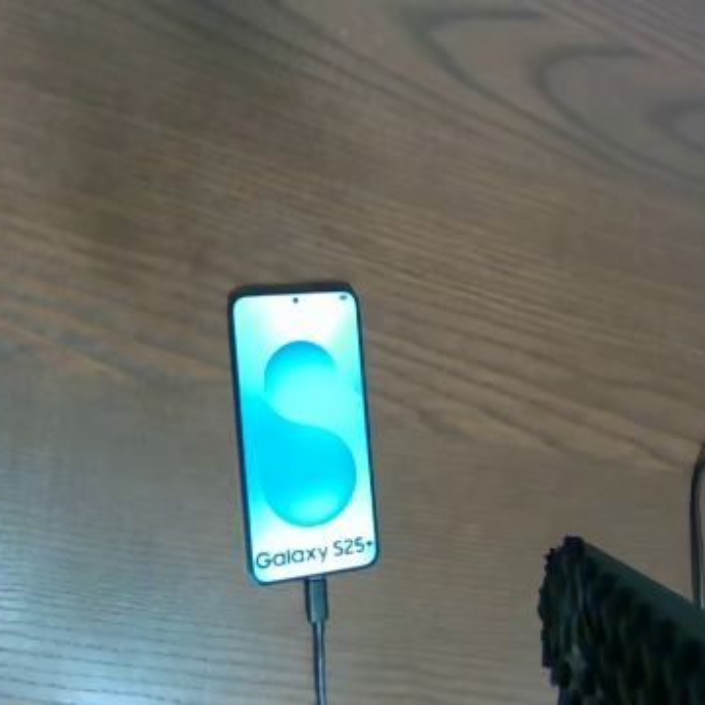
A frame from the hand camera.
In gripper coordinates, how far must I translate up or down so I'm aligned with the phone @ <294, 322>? 68 mm down
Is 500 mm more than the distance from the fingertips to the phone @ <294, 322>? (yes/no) Yes
